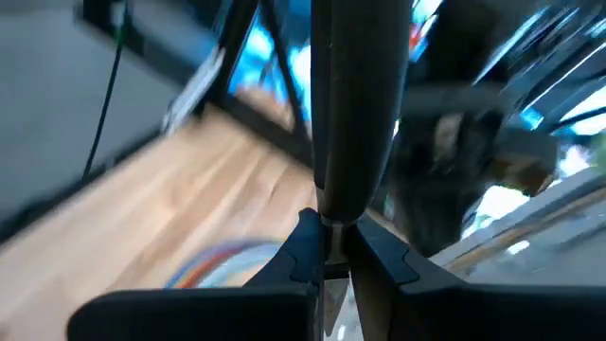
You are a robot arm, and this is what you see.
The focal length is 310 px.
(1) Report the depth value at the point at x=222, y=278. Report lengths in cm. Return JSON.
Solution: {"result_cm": 37.2}
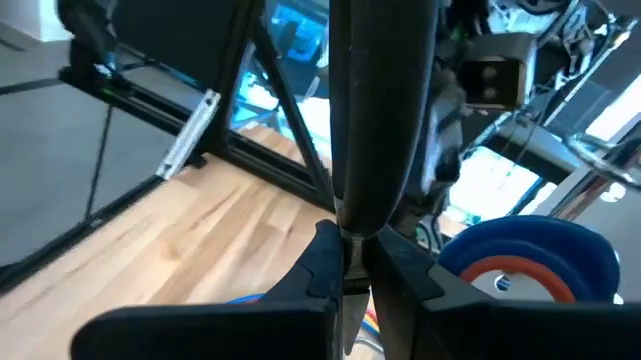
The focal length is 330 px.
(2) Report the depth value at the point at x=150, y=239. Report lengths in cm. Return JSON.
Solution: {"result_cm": 37.1}
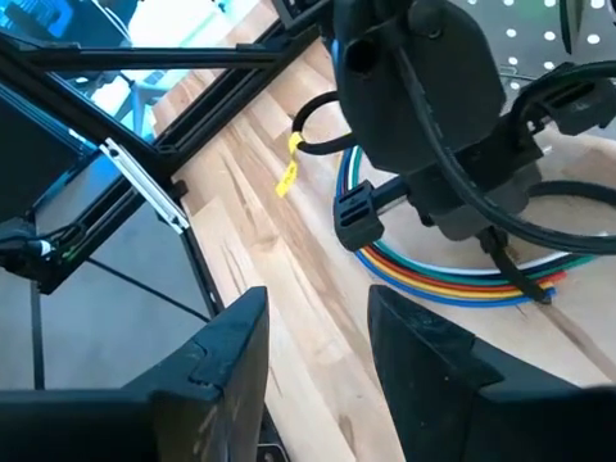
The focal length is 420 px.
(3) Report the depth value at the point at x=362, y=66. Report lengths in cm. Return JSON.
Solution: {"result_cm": 16.4}
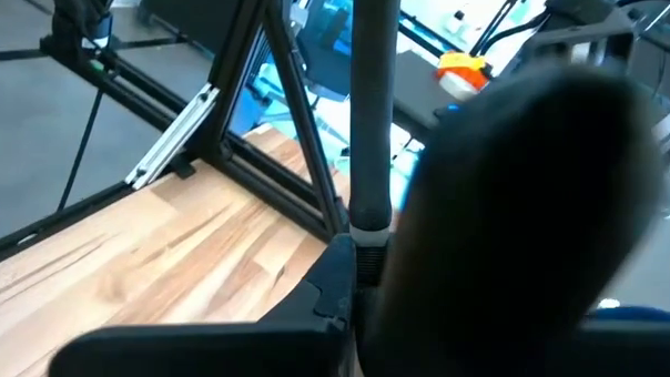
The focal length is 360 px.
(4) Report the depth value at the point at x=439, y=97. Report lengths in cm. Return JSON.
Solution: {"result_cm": 91.6}
